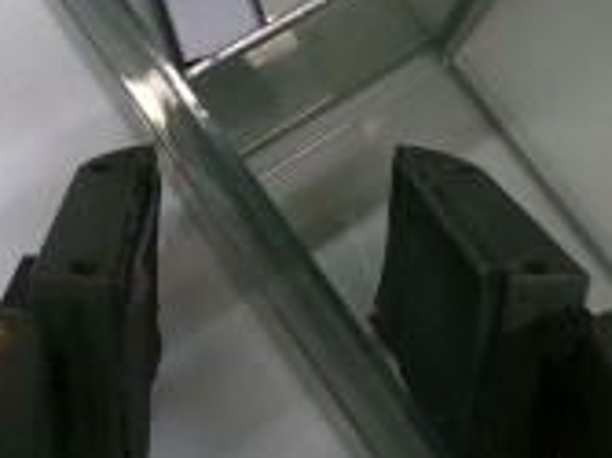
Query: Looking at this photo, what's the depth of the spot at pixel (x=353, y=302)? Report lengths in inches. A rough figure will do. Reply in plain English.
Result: Estimated at 4 inches.
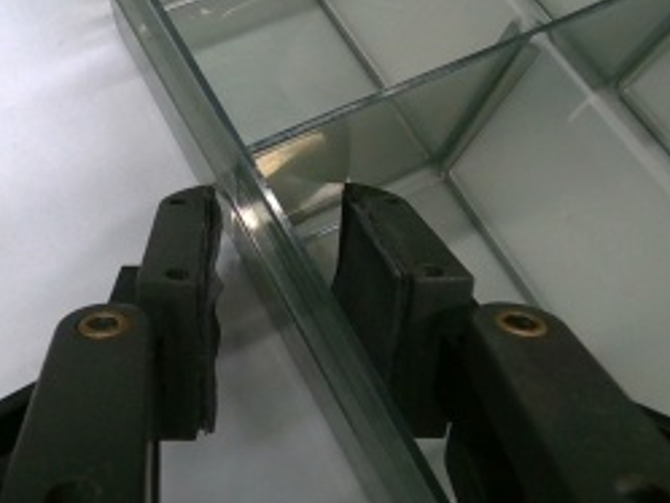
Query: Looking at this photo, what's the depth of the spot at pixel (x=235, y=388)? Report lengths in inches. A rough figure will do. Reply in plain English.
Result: Estimated at 4 inches.
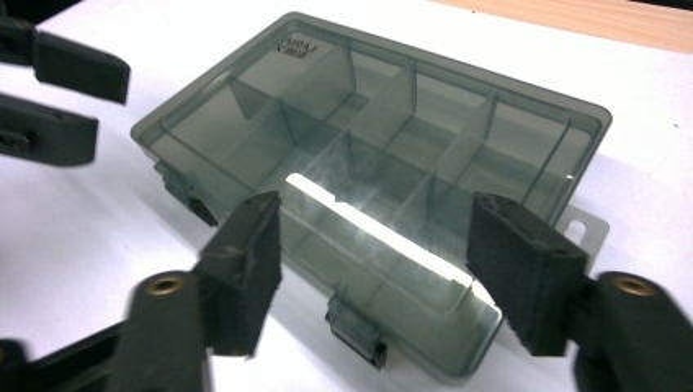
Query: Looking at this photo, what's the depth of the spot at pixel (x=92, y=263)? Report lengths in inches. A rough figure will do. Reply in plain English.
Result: Estimated at 8 inches.
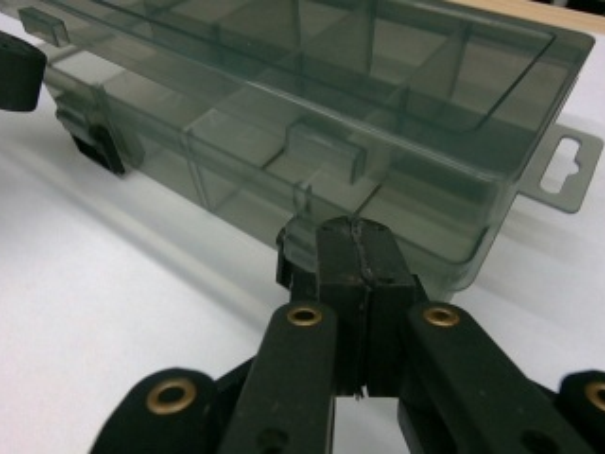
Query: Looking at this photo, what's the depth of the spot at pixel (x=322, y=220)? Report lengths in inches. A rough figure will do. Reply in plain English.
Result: Estimated at 4 inches.
